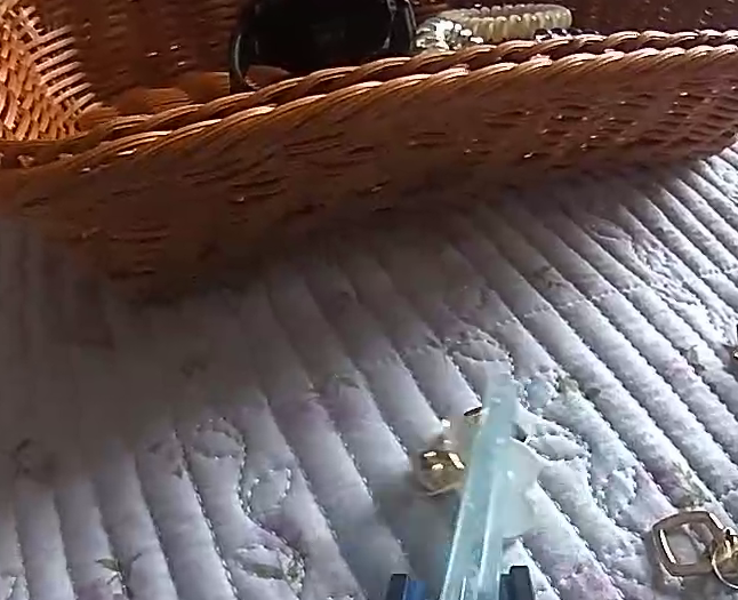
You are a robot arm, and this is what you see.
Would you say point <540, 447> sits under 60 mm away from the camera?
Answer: No
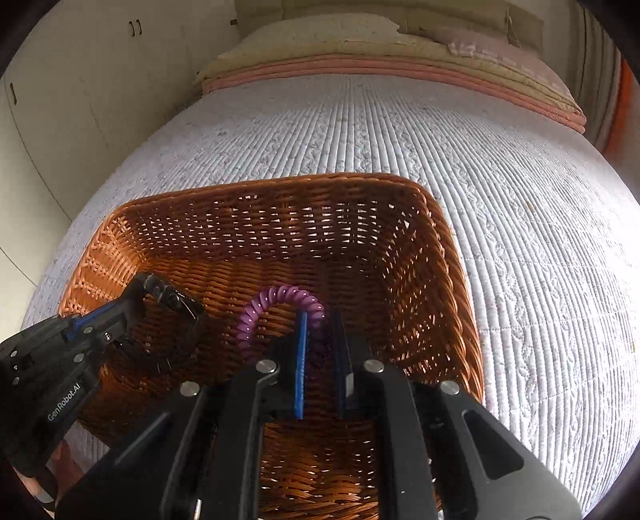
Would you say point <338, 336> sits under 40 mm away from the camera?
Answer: No
